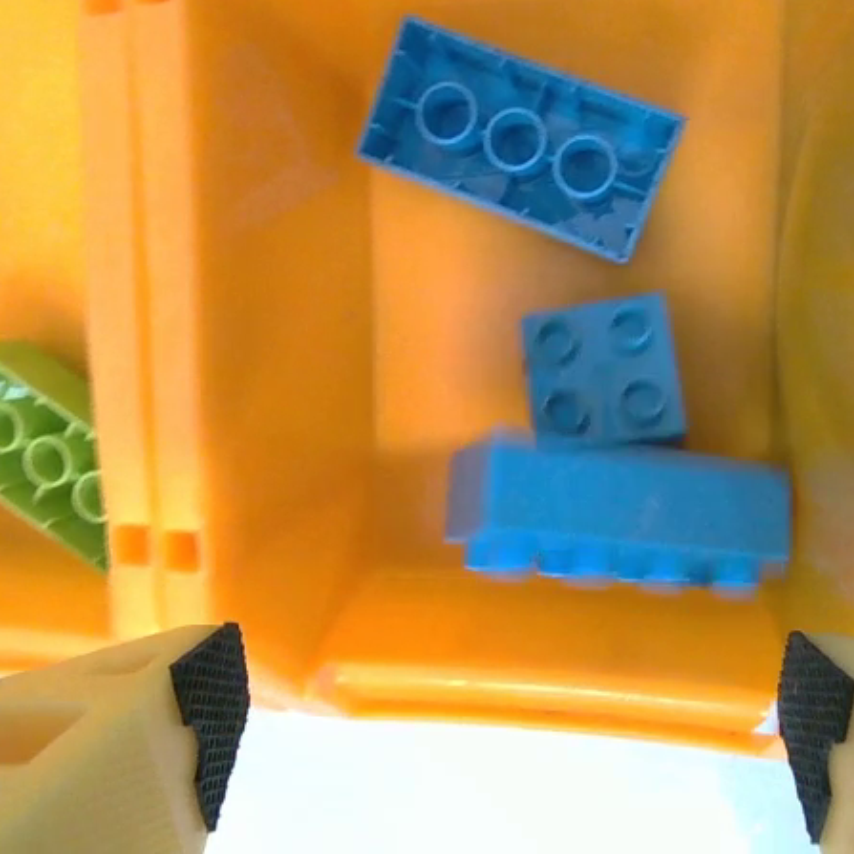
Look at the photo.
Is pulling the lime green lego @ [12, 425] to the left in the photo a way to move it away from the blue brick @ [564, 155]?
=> yes
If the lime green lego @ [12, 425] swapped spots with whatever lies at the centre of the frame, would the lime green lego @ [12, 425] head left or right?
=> right
